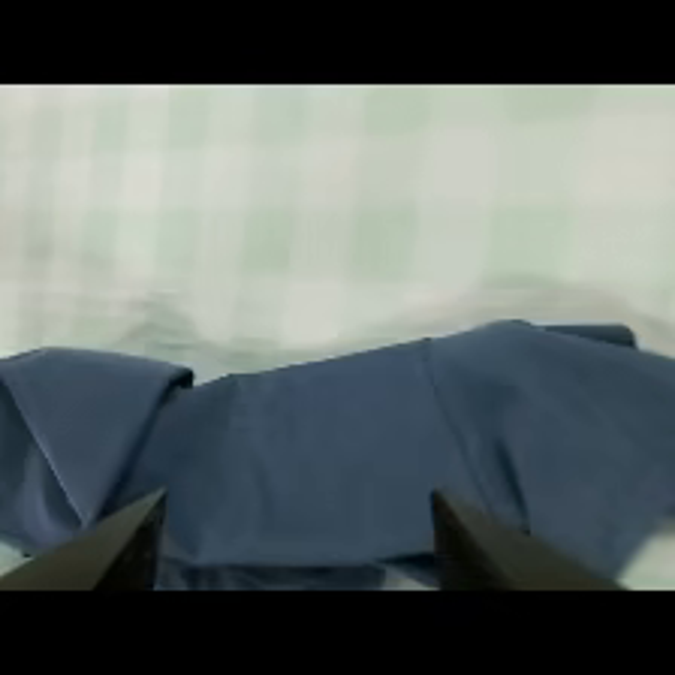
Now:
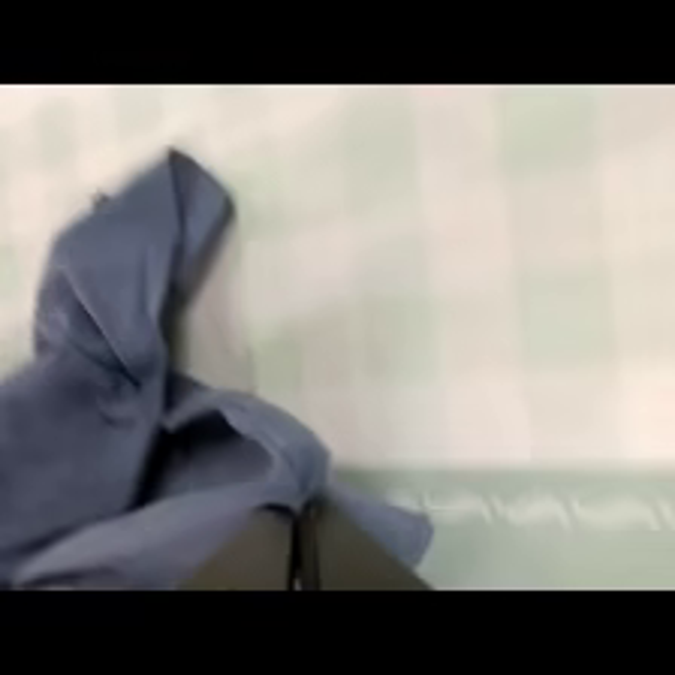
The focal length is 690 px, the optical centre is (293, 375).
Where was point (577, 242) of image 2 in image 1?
out of view
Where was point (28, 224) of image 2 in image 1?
[288, 334]
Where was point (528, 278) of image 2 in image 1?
out of view
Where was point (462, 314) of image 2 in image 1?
out of view
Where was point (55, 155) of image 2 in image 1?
[351, 269]
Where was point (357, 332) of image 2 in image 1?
out of view
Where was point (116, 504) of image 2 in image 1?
out of view
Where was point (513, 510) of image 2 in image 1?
out of view
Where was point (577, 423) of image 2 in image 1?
out of view
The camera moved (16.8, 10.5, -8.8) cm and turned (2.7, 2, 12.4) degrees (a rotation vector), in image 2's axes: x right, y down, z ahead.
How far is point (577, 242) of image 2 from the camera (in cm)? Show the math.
Match in image 1: out of view, so can't triangulate
Estimated depth ≈ 29.8 cm
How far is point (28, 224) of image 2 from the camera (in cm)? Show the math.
Match in image 1: (288, 334)
Lens distortion: small
Corrected for the turn = (288, 334) rotated by (-2.7, -2, -12.4) degrees = (259, 371)
Disparity in x = 259 - 28 = 231 px
Pixels from centre = 259 - 293 = -34 px
Depth = (focal length * move right - pixels from centre * move ahead) / disparity = (690 * 16.8 - (-34) * (-8.8)) / 231 = (11592 - 299.2) / 231 = 11292.8 / 231 = 48.9 cm
